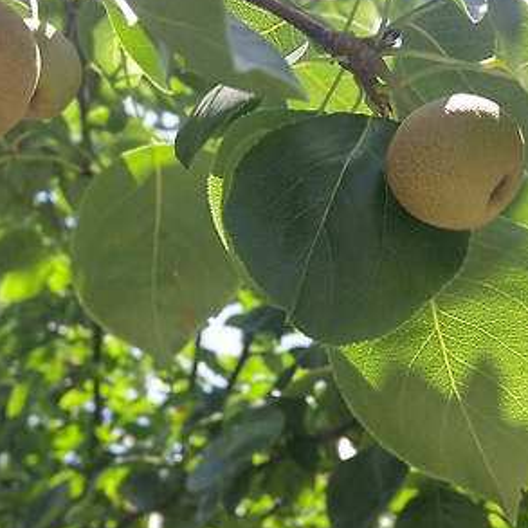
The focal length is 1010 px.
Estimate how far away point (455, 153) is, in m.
0.249
